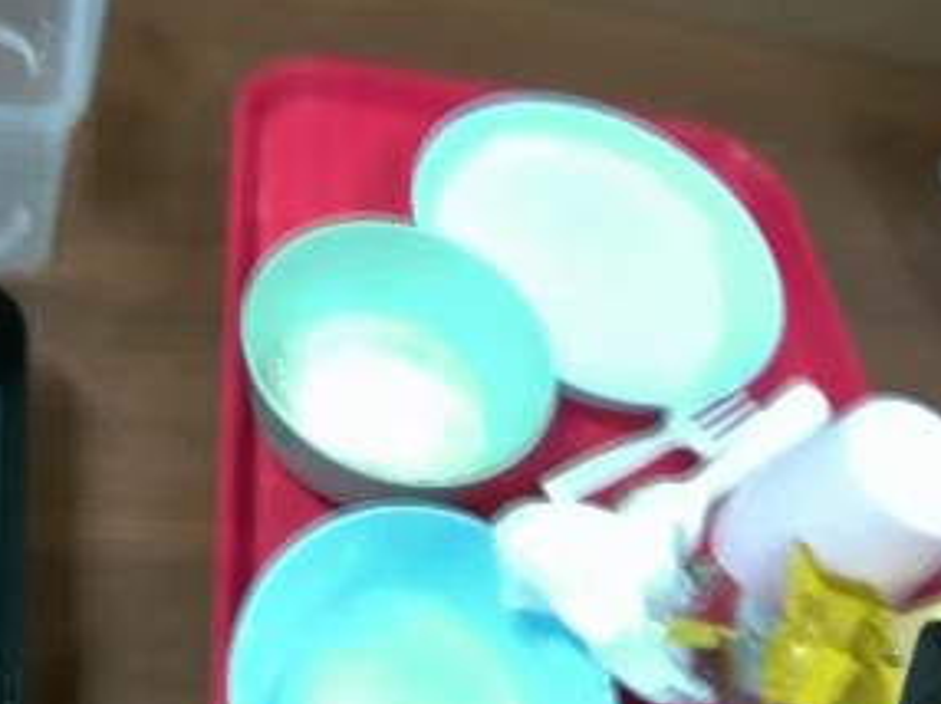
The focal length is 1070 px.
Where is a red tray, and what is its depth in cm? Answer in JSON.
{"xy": [337, 116], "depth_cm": 53.2}
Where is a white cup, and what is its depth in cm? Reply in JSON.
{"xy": [876, 491], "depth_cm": 36.9}
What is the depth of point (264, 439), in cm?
39.0
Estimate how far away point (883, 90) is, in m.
0.70
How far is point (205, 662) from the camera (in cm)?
35.2
